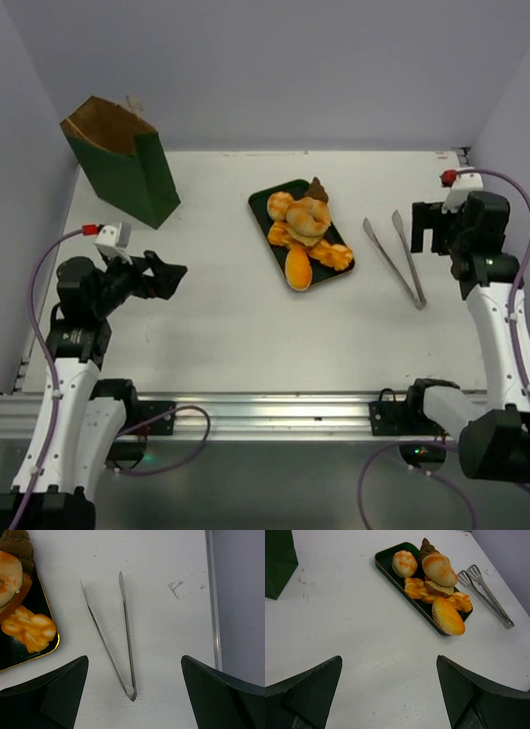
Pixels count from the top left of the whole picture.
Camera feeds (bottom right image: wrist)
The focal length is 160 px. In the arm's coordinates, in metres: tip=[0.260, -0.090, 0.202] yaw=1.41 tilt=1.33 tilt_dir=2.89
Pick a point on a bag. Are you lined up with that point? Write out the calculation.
Bag: pixel (279, 563)
Where the gripper would land, going straight down: (359, 686)
Gap right in the image ≈ -0.175 m
Gap up in the image ≈ 0.200 m
Image right, in the arm's axes = (cos(yaw), sin(yaw)) = (cos(1.41), sin(1.41)) = (0.160, 0.987)
Image up, in the arm's axes = (-sin(yaw), cos(yaw)) = (-0.987, 0.160)
Move = gap right × image right + gap up × image up = -0.175 × (0.160, 0.987) + 0.200 × (-0.987, 0.160) = (-0.225, -0.141) m
Target = tip + move = (0.260, -0.090) + (-0.225, -0.141) = (0.035, -0.231) m
Distance to move = √((-0.225)² + (-0.141)²) = 0.266 m
Lined up (within 0.02 m)? 0.266 ≥ 0.02, so no
